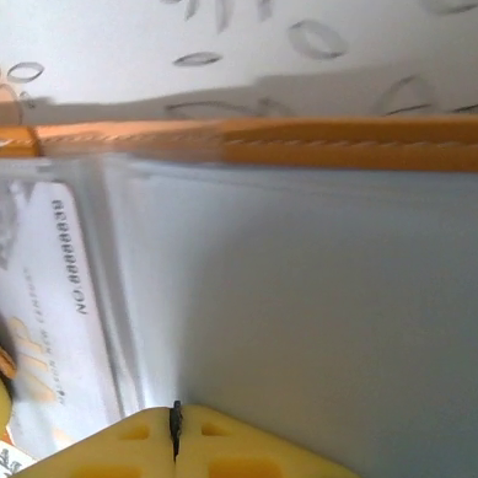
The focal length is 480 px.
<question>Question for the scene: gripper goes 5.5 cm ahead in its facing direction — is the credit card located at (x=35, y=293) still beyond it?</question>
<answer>No</answer>
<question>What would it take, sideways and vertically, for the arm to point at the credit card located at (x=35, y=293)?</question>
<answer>3.2 cm to the left and 1.5 cm up, then it's aligned.</answer>
